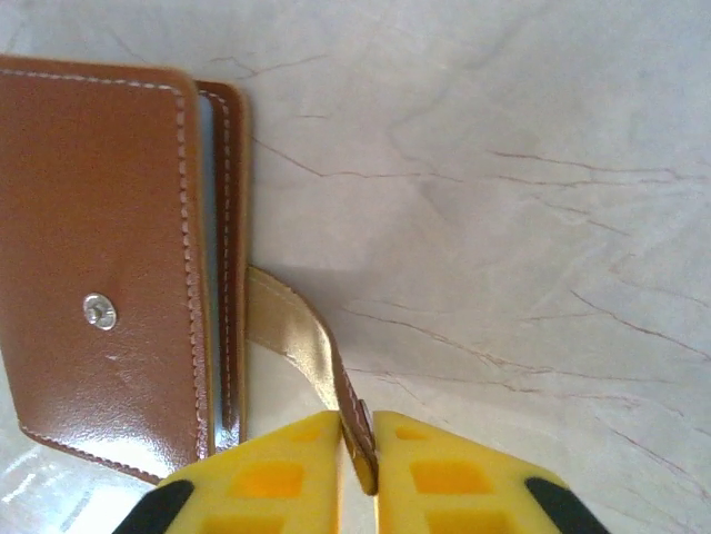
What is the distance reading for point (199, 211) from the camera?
0.282ft

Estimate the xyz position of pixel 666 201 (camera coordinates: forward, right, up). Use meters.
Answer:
(0.077, 0.056, 0.012)

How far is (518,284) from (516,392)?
0.086 feet

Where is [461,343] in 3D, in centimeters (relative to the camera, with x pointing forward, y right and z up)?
(9.9, 2.5, -1.7)

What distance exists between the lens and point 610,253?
0.08 metres

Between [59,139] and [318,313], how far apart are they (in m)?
0.07

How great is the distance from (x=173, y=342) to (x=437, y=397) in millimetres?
63

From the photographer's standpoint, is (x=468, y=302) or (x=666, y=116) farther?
(x=468, y=302)

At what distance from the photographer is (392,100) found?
0.280 ft

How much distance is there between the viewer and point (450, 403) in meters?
0.10

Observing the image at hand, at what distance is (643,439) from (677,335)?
26mm

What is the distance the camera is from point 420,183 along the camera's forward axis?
0.09 metres

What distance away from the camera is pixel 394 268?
0.10m

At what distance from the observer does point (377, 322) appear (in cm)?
10.4

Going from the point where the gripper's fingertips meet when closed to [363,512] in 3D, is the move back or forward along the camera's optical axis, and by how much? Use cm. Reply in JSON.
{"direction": "forward", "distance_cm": 3.4}

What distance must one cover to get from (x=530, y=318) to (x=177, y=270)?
0.245ft

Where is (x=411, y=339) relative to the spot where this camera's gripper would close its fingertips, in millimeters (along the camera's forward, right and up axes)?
(9, 13, 18)

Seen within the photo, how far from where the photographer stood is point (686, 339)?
8.3 cm

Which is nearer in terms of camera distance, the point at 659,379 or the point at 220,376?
the point at 659,379

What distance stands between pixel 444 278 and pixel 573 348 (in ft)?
0.10

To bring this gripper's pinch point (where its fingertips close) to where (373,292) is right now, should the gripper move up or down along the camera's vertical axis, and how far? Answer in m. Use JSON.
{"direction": "up", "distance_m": 0.030}

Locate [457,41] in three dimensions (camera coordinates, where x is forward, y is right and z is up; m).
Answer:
(0.078, 0.019, 0.041)

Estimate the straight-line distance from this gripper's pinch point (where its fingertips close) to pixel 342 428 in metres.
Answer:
0.01

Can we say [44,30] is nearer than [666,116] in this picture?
No

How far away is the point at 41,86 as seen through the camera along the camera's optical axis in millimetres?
85
